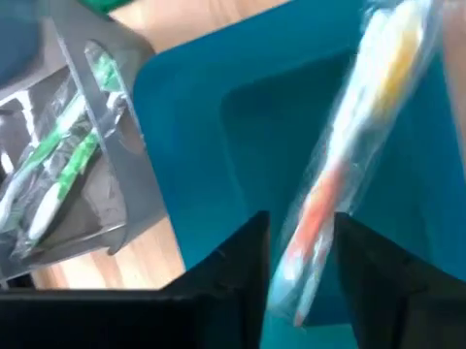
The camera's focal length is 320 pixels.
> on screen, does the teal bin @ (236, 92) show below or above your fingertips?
above
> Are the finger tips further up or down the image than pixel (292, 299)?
up
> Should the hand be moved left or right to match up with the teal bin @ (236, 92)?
left
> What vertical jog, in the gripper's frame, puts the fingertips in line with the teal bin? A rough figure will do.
38 mm up
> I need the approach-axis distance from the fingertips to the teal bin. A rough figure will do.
108 mm
